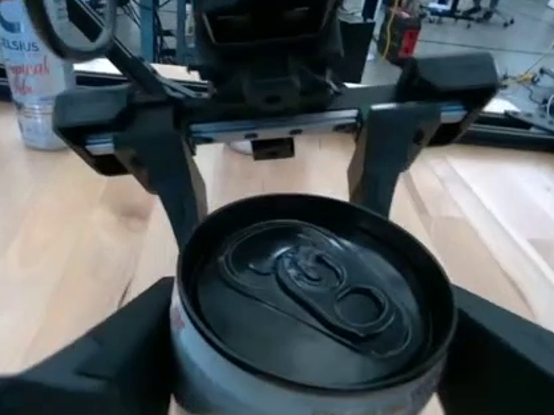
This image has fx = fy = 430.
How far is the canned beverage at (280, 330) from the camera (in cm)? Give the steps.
Actual size ≈ 5.2 cm
Edges: (173, 330), (453, 330)
Size in pixels = 453 - 173 = 280 px
Depth = focal length × actual size / size in pixels = 430 × 5.2 / 280 = 8.0 cm
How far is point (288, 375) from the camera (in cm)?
7.3
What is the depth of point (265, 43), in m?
0.170
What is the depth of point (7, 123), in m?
0.449
